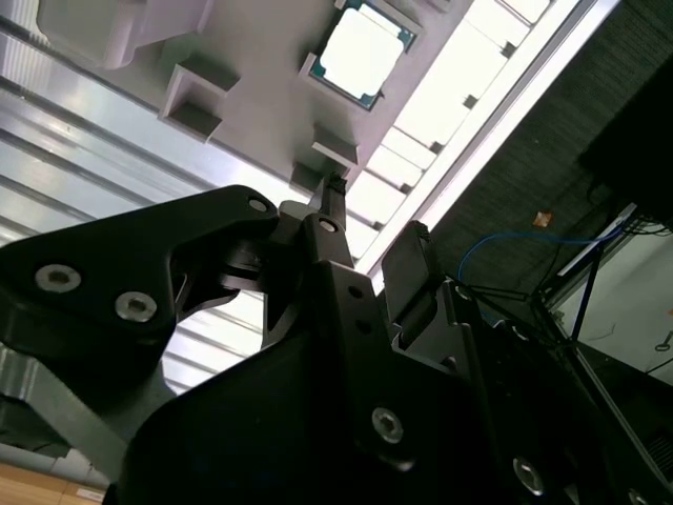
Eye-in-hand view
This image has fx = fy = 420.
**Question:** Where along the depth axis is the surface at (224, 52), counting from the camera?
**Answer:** 27.5 centimeters from the camera.

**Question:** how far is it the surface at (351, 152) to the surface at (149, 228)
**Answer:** The distance is about 22.6 centimeters.

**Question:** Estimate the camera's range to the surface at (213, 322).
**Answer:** 41.3 centimeters from the camera.

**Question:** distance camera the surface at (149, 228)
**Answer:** It's 8.6 centimeters away.

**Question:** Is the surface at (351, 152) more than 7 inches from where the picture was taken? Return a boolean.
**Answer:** true

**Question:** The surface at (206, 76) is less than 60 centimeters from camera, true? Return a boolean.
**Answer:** true

